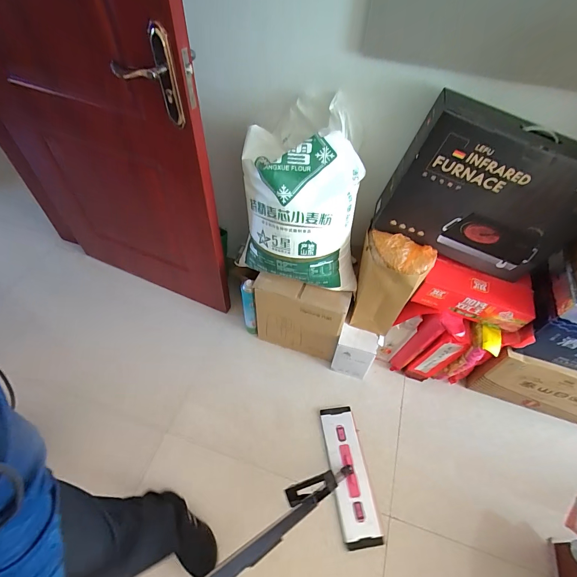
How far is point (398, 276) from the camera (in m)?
1.079
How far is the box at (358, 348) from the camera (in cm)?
129.4
